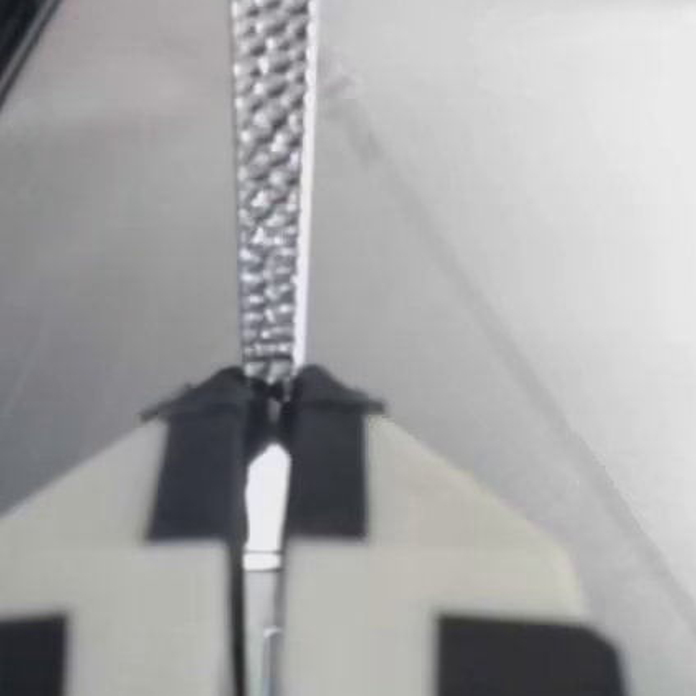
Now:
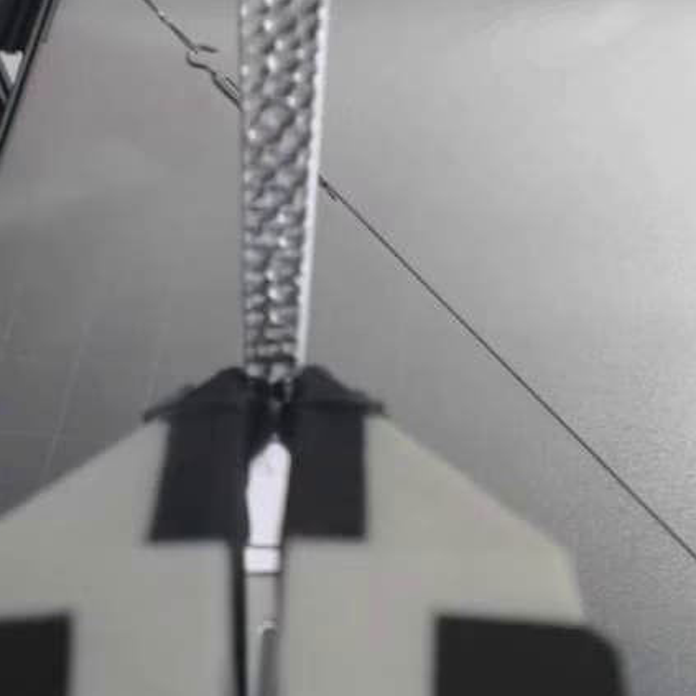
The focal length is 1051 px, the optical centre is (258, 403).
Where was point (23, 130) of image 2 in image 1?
[54, 39]
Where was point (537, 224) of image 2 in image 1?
[578, 229]
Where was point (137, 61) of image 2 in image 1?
out of view
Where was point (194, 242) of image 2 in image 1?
[214, 186]
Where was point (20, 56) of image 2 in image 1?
out of view
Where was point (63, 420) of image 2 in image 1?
[42, 349]
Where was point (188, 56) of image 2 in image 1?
out of view
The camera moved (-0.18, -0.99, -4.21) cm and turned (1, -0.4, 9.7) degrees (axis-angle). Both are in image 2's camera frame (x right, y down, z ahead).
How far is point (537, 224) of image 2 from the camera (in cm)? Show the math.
Match in image 1: (578, 229)
Lens distortion: small
Corrected for the turn = (578, 229) rotated by (-1, 0.4, -9.7) degrees = (553, 195)
Shift in y = 195 - 224 = -29 px
Pixels from centre = 195 - 403 = -208 px
Depth = (focal length × move down - pixels from centre × move ahead) / shift = (1051 × (-0.99) - (-208) × (-4.21)) / (-29) = (-1040.49 - 875.68) / (-29) = -1916.17 / (-29) = 66.1 cm
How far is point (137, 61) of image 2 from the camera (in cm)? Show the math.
Match in image 1: out of view, so can't triangulate
Depth ≈ 72.5 cm
